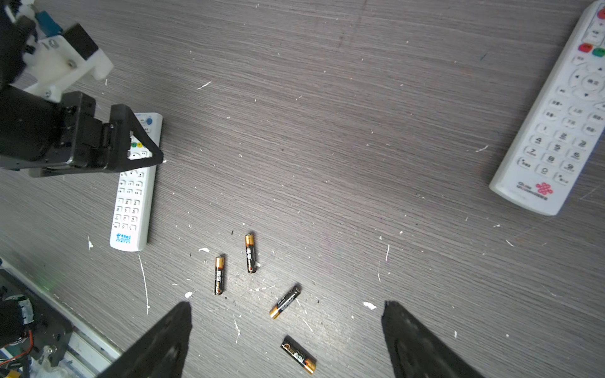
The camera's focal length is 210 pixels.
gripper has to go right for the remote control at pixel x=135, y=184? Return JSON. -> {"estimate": false}
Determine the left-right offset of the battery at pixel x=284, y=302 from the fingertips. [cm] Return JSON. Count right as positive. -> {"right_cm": -0.4}
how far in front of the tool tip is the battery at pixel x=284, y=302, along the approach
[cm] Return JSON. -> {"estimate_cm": 10.5}
